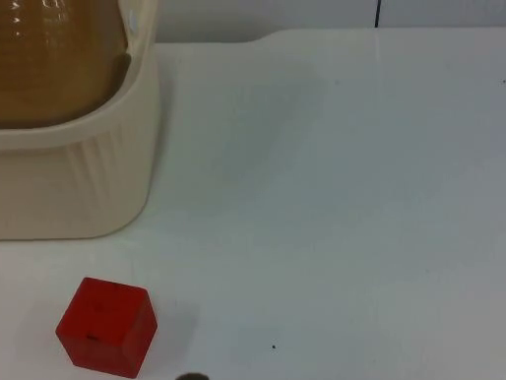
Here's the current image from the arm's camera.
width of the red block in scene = 7 cm
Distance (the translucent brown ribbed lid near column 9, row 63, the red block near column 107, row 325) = 19 cm
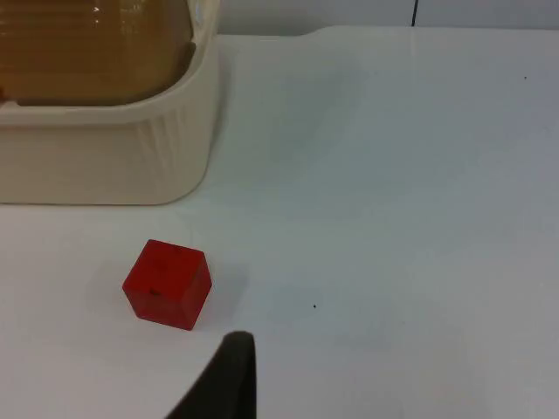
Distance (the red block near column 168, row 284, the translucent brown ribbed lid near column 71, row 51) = 19 cm
